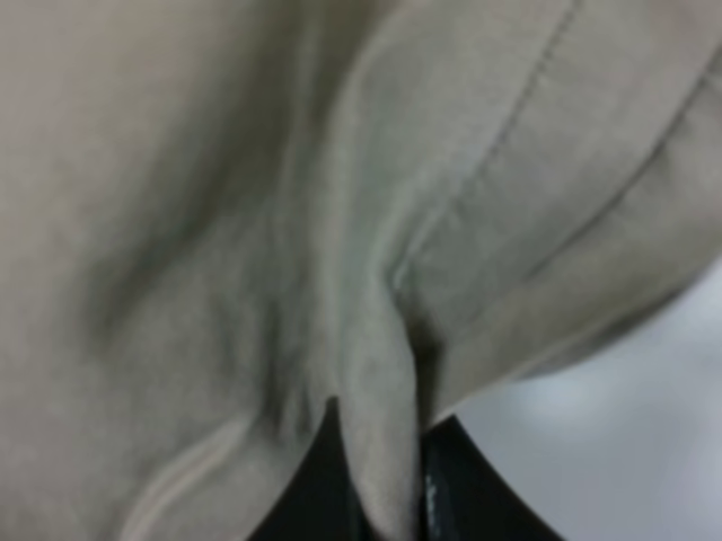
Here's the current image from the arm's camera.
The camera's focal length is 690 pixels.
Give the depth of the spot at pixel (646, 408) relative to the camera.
17.7 centimeters
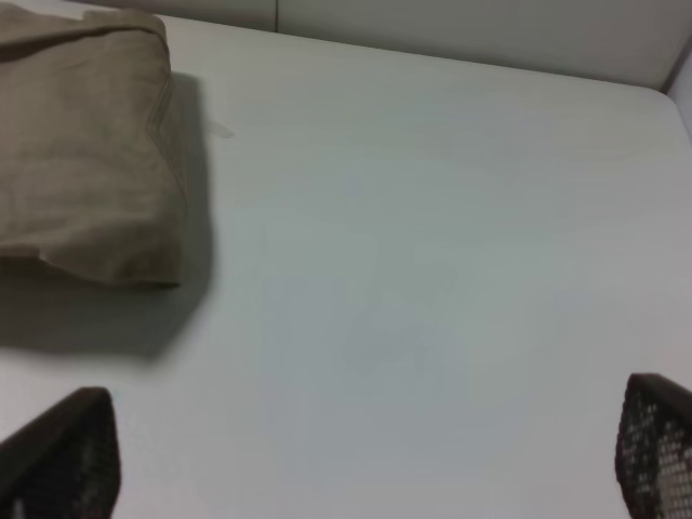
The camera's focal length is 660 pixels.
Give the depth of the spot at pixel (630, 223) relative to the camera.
55.4 centimeters
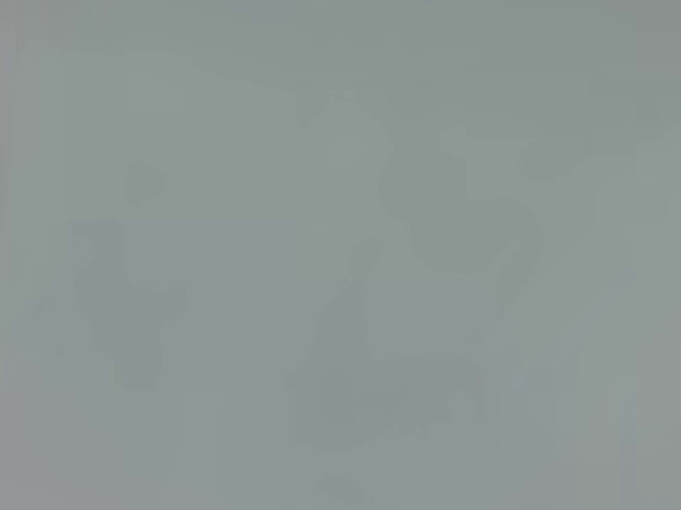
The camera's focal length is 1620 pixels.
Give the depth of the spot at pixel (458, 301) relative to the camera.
46.8 centimeters
